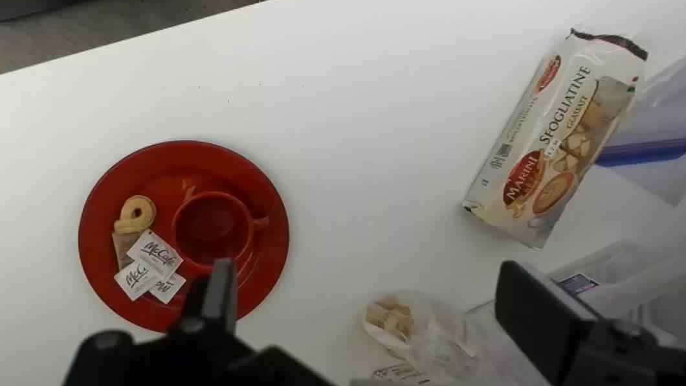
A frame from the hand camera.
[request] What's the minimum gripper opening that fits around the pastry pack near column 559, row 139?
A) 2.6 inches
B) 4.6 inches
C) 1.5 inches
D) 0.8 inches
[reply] B) 4.6 inches
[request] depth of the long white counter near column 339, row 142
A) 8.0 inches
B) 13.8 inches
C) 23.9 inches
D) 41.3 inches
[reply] C) 23.9 inches
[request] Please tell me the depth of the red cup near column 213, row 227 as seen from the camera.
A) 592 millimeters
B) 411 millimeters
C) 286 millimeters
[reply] A) 592 millimeters
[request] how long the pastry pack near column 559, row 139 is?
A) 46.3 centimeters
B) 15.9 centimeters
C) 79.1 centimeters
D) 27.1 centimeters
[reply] D) 27.1 centimeters
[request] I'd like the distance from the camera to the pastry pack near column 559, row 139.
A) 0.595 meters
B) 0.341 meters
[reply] A) 0.595 meters
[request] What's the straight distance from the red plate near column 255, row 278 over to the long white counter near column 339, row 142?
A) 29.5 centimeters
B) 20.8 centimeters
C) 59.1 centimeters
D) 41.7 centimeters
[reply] B) 20.8 centimeters
